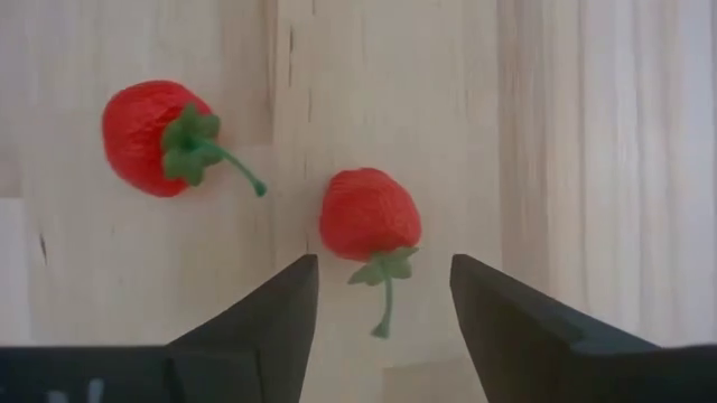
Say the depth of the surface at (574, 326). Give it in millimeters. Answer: 63 mm
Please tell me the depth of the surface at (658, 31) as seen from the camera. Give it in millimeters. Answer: 206 mm
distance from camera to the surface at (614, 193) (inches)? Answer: 7.9 in
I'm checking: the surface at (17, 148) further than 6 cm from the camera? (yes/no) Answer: yes
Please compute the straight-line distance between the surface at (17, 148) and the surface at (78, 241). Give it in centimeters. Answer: 4.1 cm
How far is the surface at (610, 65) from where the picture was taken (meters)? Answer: 0.199 m
